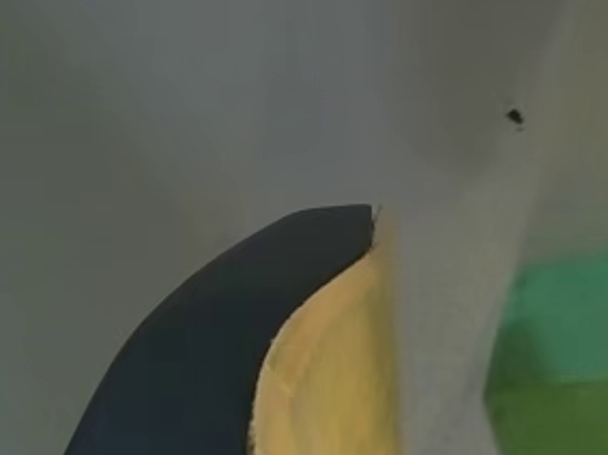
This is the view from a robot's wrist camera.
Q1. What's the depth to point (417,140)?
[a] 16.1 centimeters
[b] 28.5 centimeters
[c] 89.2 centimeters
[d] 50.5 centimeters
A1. a

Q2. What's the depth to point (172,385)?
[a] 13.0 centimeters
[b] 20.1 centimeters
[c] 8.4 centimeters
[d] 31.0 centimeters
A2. c

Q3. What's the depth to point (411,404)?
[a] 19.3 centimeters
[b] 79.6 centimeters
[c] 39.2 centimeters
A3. a

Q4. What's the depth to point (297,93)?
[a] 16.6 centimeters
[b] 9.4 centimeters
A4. a

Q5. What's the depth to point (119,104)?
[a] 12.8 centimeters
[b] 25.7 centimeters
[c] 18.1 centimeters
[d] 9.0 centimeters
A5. c

